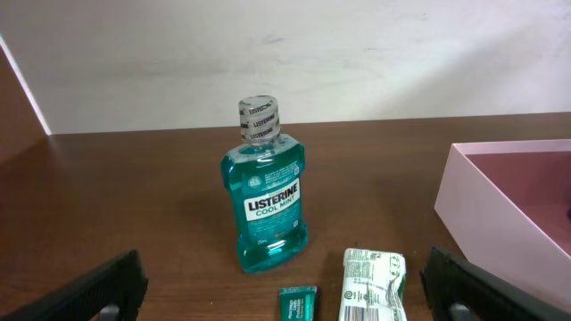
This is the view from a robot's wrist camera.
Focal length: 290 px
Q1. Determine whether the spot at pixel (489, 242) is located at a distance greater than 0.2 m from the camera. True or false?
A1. true

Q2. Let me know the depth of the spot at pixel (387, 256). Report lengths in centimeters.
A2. 26.8 cm

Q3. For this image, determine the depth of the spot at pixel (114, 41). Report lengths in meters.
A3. 0.543 m

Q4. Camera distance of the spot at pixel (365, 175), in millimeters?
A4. 441 mm

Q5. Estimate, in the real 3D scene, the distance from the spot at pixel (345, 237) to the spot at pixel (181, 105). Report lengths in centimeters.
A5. 44.7 cm

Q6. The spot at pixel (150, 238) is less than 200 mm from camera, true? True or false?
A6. false

